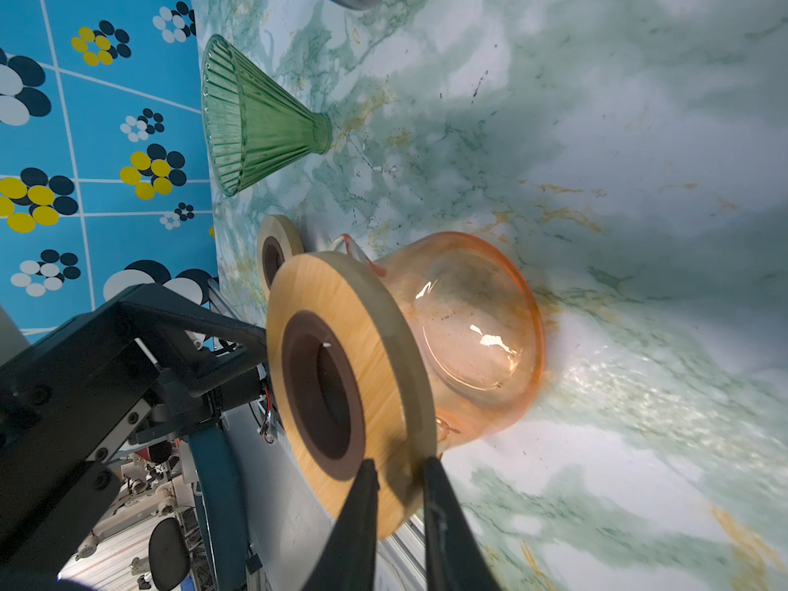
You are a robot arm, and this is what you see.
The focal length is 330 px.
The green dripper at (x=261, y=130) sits 20.6 centimeters from the gripper's fingertips.
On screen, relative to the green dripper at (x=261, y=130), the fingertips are lower.
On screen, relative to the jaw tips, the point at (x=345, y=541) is lower.
